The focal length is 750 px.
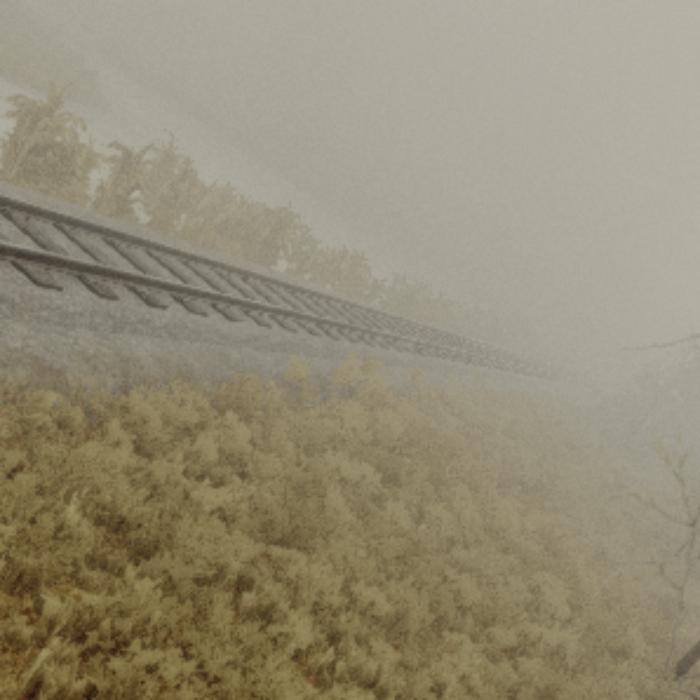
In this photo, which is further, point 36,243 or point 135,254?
point 135,254

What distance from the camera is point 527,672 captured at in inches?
323

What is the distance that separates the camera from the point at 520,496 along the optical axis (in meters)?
15.1

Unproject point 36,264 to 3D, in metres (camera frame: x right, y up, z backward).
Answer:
(-3.70, 0.92, -9.45)

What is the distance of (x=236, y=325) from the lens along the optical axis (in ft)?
41.5

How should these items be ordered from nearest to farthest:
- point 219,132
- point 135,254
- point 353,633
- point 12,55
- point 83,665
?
point 83,665
point 353,633
point 135,254
point 12,55
point 219,132

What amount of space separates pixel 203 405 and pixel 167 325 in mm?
1763

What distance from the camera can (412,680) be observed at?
6.92m

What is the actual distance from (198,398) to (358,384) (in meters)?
6.04

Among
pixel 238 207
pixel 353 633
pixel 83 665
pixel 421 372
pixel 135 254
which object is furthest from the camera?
pixel 238 207

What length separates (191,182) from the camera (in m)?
19.7

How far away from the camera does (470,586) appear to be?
8835 mm

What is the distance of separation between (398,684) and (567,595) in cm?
524

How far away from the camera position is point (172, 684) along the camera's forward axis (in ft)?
15.4

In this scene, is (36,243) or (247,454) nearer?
(247,454)

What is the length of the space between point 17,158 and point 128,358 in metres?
7.04

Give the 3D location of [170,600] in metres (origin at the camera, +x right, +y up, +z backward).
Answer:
(-1.27, -1.79, -5.17)

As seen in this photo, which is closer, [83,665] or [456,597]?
[83,665]

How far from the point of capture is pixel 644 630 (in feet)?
39.5

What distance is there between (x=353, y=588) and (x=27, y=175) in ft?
36.4

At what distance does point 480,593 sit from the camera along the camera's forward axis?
343 inches

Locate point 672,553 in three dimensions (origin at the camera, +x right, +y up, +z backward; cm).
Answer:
(856, -540, -1884)
